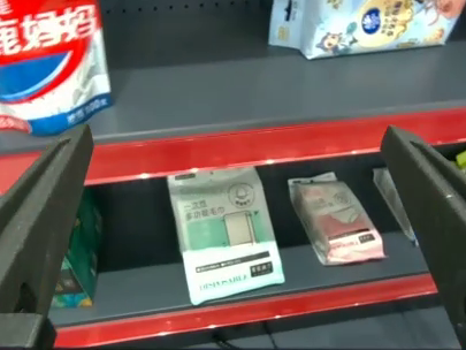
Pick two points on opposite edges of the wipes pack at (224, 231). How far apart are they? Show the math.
Real size ≈ 16.7 cm
Edges: (179, 241), (269, 223)
Size in pixels = √((269 − 179)² + (241 − 223)²) = 92 px
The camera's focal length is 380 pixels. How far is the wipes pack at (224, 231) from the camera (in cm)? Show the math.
Distance from the camera = focal length × real size ÷ size in pixels = 380 × 16.7 ÷ 92 = 69.0 cm
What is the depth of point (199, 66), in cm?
48.0
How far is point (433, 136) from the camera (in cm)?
40.8
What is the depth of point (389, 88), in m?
0.44
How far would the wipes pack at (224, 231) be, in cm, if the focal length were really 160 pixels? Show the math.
Distance from the camera = focal length × real size ÷ size in pixels = 160 × 16.7 ÷ 92 = 29.0 cm
